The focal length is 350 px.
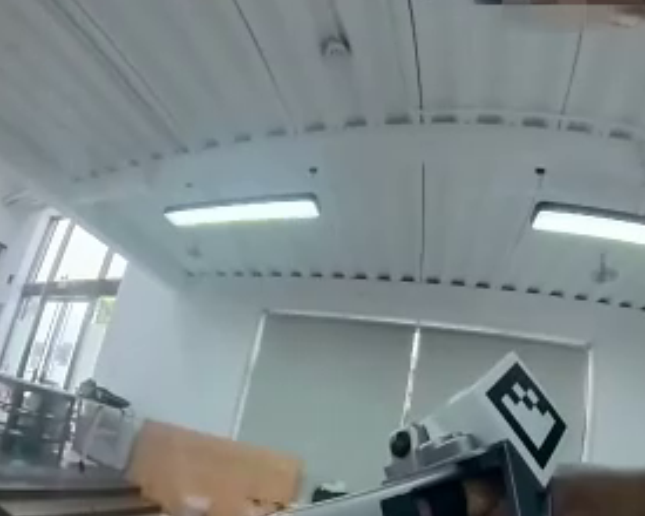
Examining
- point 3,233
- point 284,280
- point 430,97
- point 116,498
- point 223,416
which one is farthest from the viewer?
point 3,233

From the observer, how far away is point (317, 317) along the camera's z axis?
12.653 ft

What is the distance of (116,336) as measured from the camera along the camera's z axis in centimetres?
416.8

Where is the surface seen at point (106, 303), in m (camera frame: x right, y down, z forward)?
(-3.100, 0.521, 4.545)

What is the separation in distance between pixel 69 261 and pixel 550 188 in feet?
20.60

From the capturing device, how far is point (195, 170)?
8.425ft

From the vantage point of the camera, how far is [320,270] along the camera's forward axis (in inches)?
149.66

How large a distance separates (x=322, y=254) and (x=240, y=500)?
8.233 feet

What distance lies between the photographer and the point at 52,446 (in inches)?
108.55

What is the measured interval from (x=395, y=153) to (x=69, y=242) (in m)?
5.63

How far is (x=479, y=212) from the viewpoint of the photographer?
2563 mm

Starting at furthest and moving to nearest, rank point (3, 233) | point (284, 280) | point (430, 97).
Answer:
point (3, 233) → point (284, 280) → point (430, 97)

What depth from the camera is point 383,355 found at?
3553 millimetres

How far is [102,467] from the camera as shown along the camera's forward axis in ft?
9.58

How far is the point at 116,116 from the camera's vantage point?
2148 mm

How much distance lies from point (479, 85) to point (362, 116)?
2.034ft

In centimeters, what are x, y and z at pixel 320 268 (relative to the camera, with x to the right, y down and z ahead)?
(-2.1, 10.5, 374.7)

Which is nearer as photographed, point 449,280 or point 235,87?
point 235,87

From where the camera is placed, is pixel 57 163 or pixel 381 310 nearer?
pixel 57 163

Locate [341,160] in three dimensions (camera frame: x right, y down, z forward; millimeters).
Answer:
(126, -621, 2381)

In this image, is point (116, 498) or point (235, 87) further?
point (116, 498)

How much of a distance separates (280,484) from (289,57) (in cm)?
322.9

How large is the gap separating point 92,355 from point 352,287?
3674 mm
